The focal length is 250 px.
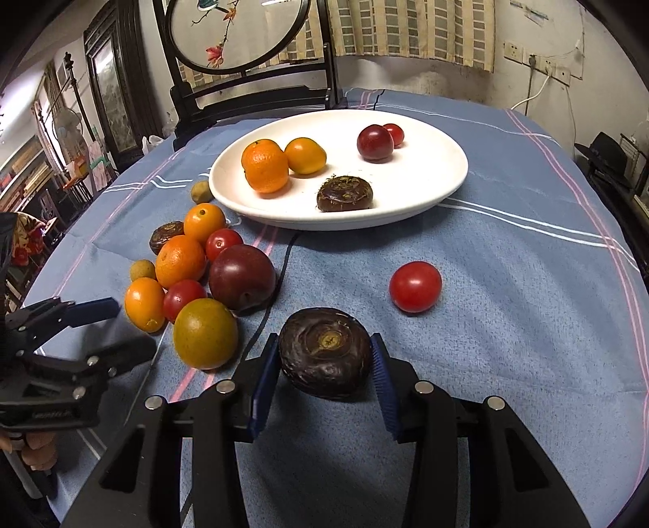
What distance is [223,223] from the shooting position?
187 millimetres

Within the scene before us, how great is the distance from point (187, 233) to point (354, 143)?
217mm

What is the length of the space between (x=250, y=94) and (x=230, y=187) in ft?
1.036

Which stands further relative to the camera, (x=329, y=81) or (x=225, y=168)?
(x=329, y=81)

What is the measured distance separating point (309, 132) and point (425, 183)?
18.2cm

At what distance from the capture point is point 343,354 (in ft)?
0.339

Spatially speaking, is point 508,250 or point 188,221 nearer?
point 508,250

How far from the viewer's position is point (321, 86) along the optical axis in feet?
2.881

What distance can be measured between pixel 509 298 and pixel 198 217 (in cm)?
23.1

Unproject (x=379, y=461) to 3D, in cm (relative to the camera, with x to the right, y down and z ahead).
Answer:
(2.5, 8.5, 9.0)

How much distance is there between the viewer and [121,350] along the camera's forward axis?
0.103m

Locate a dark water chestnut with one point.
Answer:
[325,352]

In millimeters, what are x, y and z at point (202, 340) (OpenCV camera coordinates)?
(-60, 31, 108)

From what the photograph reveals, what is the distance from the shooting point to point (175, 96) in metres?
0.362

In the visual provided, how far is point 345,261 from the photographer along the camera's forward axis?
0.550 feet

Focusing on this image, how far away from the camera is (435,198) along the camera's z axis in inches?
5.83

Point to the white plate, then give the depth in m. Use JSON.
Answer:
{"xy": [446, 191], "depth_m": 0.152}

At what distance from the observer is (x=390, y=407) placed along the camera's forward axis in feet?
0.251

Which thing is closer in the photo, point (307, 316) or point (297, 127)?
point (307, 316)

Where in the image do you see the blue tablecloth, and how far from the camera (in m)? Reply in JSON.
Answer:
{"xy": [507, 325], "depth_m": 0.120}
